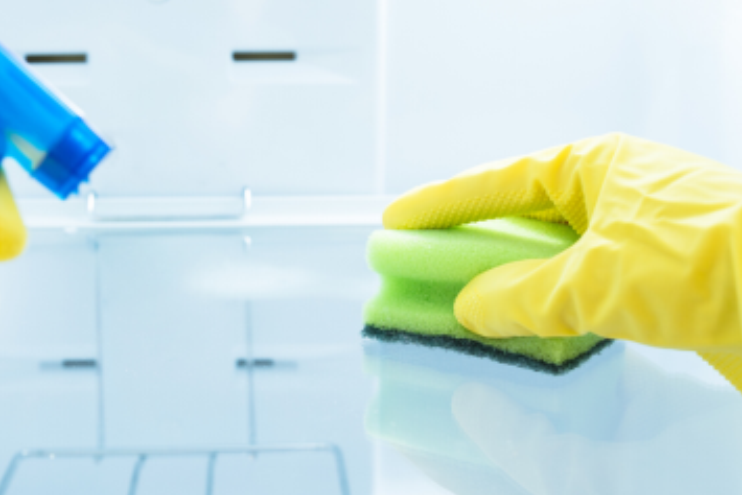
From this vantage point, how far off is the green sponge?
38.1 cm
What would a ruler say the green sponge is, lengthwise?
8.9 cm
